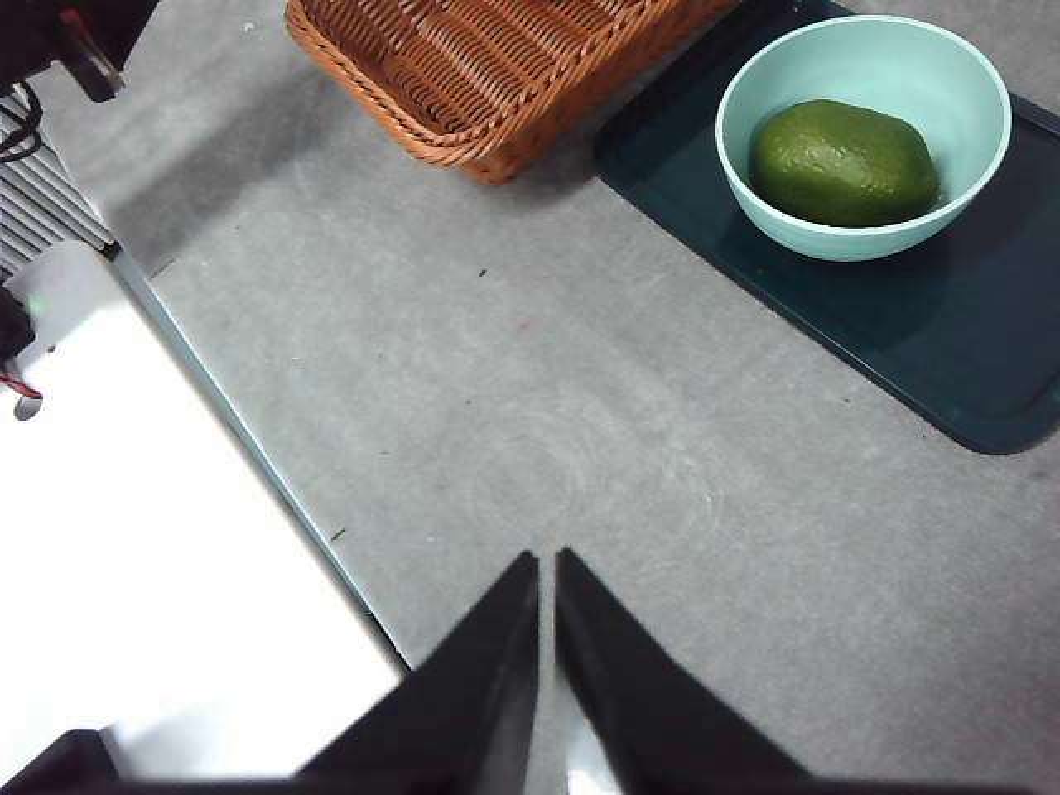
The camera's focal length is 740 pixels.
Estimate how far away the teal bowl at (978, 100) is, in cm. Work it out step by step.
Real span ≈ 12.1 cm
Edges: (738, 200), (992, 63)
Span in the image = √((992 − 738)² + (200 − 63)²) = 289 px
Distance = focal length × real span / span in the image = 740 × 12.1 / 289 = 31.0 cm
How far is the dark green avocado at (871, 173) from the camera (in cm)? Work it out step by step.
Real span ≈ 8.4 cm
Edges: (752, 145), (939, 189)
Span in the image = √((939 − 752)² + (189 − 145)²) = 192 px
Distance = focal length × real span / span in the image = 740 × 8.4 / 192 = 32.4 cm
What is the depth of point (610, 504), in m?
0.34
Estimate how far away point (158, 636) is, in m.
0.37
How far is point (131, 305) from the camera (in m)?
0.46
